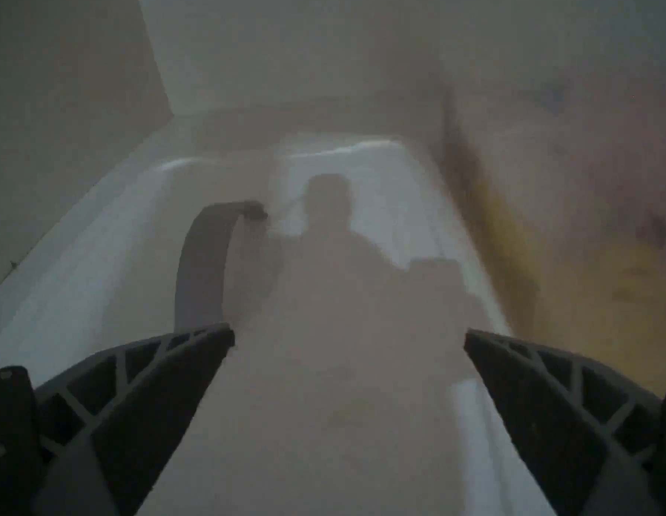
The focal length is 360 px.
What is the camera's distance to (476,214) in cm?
25.6

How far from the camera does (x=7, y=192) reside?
0.275 meters

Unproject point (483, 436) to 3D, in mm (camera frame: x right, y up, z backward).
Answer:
(57, -68, -132)

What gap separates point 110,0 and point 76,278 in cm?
39.1

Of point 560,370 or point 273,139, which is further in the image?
point 273,139

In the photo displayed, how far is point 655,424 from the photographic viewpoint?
0.054m

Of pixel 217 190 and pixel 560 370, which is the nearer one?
pixel 560 370

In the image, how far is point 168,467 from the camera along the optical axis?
5.41 inches

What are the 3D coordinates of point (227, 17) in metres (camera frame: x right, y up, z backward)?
(-0.155, 0.344, -0.475)

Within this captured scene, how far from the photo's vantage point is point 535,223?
203 mm

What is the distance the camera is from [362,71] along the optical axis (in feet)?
1.711

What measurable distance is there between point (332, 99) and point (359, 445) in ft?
1.651

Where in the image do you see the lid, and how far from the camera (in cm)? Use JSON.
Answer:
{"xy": [338, 454], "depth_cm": 13.6}

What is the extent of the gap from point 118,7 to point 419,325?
544 millimetres

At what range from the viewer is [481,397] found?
0.144 metres

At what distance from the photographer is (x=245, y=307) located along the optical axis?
0.201 m

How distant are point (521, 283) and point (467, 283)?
32 millimetres

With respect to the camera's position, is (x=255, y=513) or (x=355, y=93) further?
(x=355, y=93)
